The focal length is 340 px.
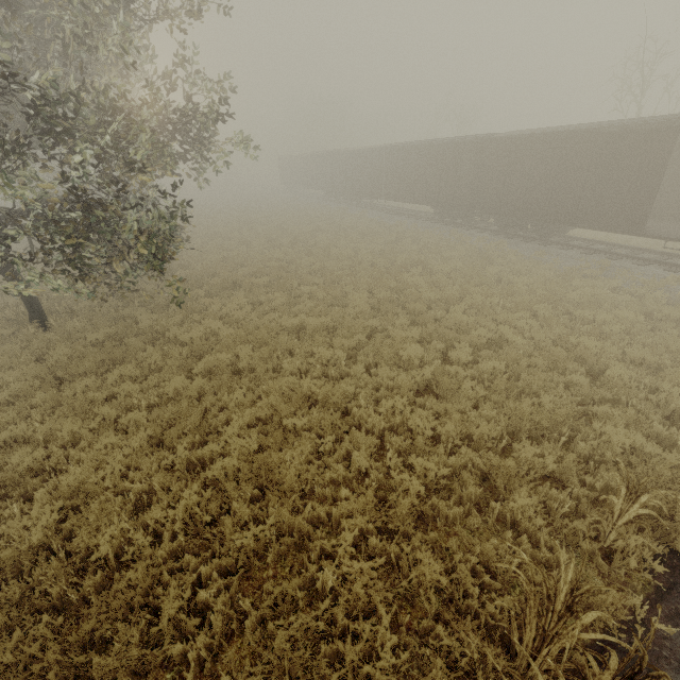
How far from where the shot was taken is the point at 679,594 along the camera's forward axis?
416cm

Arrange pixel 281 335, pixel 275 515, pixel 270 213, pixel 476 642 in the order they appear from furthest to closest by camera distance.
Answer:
pixel 270 213 → pixel 281 335 → pixel 275 515 → pixel 476 642

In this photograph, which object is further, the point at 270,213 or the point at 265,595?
the point at 270,213

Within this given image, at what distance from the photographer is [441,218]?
23.1 metres

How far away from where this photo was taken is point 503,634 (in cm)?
379

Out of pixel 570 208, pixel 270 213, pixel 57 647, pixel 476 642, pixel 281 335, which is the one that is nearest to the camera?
pixel 476 642

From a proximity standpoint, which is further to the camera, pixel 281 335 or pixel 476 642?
pixel 281 335

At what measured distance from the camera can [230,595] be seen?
408 cm

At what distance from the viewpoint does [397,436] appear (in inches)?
259

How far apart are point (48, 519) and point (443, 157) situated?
23.1m

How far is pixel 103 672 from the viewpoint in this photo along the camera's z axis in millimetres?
3305

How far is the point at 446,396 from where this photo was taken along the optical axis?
7273mm

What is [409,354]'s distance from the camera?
332 inches

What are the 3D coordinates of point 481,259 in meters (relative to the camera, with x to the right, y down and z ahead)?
(6.45, -3.65, 15.45)

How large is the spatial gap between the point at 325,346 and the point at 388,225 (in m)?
18.8

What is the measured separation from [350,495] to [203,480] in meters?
2.40

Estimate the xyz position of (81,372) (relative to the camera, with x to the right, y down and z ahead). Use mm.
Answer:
(-6367, 797, 8367)

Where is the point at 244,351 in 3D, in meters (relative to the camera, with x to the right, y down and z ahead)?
(-2.46, 0.29, 8.79)

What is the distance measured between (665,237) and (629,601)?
42.9 feet

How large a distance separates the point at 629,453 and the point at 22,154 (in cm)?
1230

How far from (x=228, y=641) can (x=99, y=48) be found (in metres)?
11.1

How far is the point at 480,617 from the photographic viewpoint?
365 cm

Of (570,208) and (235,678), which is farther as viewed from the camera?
(570,208)
